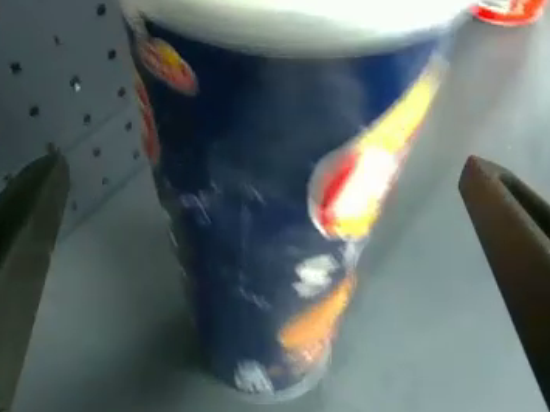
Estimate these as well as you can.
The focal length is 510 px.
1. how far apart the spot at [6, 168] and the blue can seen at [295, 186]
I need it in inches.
6.8 inches
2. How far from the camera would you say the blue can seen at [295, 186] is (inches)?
4.4 inches
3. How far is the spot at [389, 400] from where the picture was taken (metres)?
0.241 metres
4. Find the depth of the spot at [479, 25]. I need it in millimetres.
426 millimetres
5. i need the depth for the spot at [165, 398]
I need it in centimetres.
23.6 centimetres
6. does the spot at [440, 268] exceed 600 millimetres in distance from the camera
No
